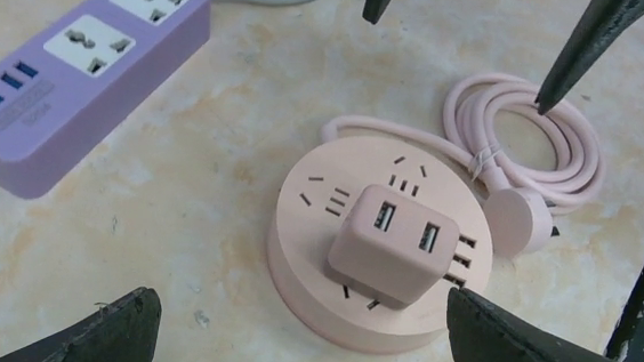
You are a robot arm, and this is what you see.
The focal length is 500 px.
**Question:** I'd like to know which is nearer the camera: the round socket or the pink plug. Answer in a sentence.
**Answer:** From the camera's viewpoint, the closer of the round socket and the pink plug is the pink plug.

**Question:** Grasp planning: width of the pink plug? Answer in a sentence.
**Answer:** The true width of the pink plug is 4.1 cm.

